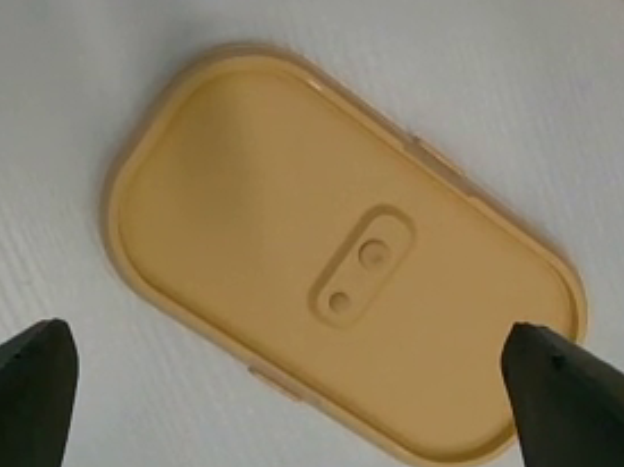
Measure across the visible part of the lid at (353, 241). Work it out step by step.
Real size ≈ 10.1 cm
Endpoints: (262, 375), (421, 143)
Size in the image = √((421 − 262)² + (375 − 143)²) = 281 px
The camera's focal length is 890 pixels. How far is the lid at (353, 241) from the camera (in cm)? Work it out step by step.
Distance = focal length × real size ÷ size in the image = 890 × 10.1 ÷ 281 = 32.0 cm
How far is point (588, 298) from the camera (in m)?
0.343
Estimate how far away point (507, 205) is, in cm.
33.1
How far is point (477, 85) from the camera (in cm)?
32.0
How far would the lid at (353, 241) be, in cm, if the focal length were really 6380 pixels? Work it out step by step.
Distance = focal length × real size ÷ size in the image = 6380 × 10.1 ÷ 281 = 229.3 cm
